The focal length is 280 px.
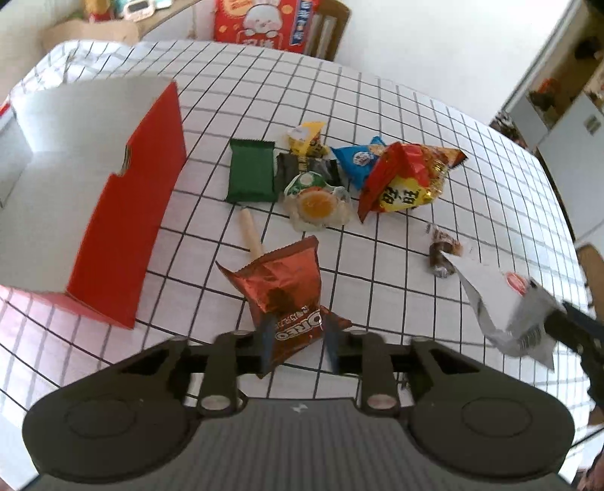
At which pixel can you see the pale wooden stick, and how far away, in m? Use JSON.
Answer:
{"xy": [251, 234], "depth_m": 0.263}

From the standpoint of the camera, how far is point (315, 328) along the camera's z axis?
0.631 feet

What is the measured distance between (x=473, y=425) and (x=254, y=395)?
194 millimetres

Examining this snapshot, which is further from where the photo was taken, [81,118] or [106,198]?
[81,118]

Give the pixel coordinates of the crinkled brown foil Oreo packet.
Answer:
[287, 298]

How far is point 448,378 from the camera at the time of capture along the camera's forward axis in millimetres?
63

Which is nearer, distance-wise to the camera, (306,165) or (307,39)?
(306,165)

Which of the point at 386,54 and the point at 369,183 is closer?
the point at 369,183

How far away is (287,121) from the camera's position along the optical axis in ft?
1.14

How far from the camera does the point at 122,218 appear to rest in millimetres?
175

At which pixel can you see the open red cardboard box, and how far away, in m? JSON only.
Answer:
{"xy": [125, 212], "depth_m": 0.177}

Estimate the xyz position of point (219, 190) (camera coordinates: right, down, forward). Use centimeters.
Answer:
(-8.3, -6.4, 28.4)

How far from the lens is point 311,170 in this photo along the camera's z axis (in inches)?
10.92

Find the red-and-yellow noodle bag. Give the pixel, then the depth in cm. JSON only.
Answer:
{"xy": [404, 178], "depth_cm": 23.1}

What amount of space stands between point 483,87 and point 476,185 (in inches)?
37.83

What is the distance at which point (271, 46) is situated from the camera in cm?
78.0

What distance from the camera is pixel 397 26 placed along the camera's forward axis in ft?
2.48

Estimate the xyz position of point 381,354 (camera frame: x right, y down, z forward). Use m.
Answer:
(0.026, 0.032, 0.083)

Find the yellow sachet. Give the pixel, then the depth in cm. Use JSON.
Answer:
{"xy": [306, 138], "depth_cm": 29.5}

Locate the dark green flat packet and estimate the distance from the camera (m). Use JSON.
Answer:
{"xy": [251, 170], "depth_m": 0.290}

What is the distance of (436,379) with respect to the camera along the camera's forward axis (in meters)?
0.06

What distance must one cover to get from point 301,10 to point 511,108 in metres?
2.62

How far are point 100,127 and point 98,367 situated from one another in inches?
8.14
